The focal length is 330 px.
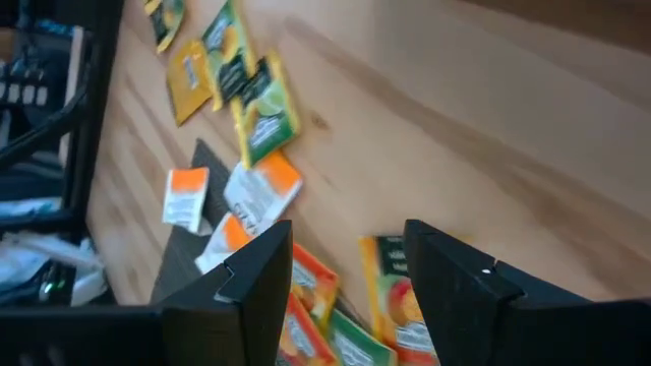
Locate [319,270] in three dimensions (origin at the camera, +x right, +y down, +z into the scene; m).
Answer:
(-0.002, 0.060, 0.221)

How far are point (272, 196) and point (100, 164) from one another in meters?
0.42

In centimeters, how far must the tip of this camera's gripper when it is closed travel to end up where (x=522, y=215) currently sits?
9.1

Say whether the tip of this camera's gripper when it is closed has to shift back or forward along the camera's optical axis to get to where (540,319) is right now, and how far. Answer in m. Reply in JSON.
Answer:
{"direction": "back", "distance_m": 0.058}

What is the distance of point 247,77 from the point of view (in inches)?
10.49

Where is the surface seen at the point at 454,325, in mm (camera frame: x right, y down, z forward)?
(30, 34, 77)

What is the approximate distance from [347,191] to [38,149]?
19.56 inches

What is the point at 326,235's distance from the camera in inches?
8.97

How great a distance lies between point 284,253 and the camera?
0.09 m

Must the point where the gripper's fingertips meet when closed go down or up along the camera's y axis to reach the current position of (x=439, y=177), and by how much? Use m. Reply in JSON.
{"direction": "up", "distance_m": 0.020}

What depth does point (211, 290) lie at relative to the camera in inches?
2.43

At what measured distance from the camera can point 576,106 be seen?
0.445 feet

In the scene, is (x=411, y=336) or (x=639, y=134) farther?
(x=411, y=336)

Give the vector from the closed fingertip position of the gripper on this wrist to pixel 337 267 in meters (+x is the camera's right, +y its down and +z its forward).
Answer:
(-0.001, 0.041, 0.114)

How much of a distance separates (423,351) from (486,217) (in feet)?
0.27

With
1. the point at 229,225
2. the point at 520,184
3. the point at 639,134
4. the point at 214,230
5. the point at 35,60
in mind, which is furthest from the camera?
the point at 35,60

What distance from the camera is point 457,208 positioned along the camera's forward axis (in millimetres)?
170

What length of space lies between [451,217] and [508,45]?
8.6cm

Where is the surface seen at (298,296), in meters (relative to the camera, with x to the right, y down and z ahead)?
(-0.018, 0.083, 0.238)

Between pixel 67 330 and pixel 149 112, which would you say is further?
pixel 149 112

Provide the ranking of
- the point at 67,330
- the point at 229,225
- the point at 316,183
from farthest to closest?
the point at 229,225, the point at 316,183, the point at 67,330

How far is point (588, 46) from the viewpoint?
13.2 centimetres

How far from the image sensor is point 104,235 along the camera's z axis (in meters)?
0.54

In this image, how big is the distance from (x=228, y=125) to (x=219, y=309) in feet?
0.85

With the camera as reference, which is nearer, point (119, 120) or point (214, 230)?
point (214, 230)

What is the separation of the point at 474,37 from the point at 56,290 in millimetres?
869

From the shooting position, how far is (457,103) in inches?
6.56
